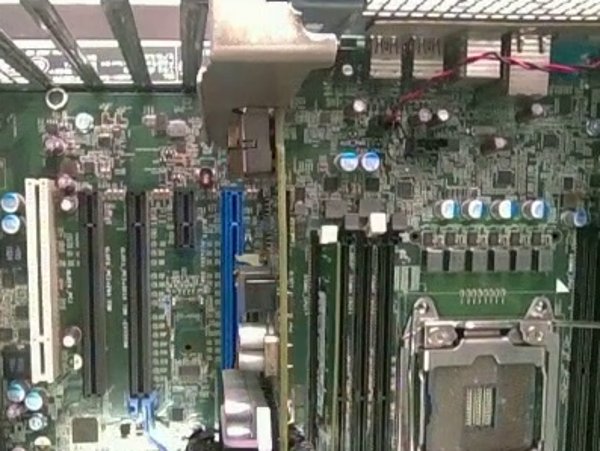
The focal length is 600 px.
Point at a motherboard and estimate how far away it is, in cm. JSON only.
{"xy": [467, 223], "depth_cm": 26.8}
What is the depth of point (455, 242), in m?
0.27
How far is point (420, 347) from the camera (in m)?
0.27
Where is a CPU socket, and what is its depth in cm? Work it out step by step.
Position in the image: (478, 397)
Edge pixels: (398, 403), (556, 403)
Size in pixels = 556 - 398 = 158 px
Physical size ≈ 7.7 cm
Distance from the camera = focal length · physical size / size in pixels = 600 · 7.7 / 158 = 29.2 cm
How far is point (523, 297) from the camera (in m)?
0.27
